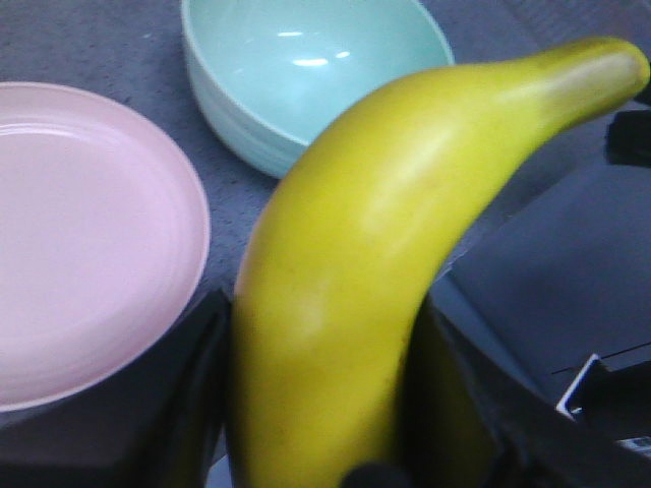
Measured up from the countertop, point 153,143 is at 2.1 centimeters.
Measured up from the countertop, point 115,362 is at 2.1 centimeters.
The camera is 31.3 centimeters above the countertop.
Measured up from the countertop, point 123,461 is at 24.4 centimeters.
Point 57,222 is 0.0 centimeters above the countertop.
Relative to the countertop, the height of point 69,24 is 0.0 centimeters.
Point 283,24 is 3.7 centimeters above the countertop.
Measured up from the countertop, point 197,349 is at 22.0 centimeters.
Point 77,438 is 23.8 centimeters above the countertop.
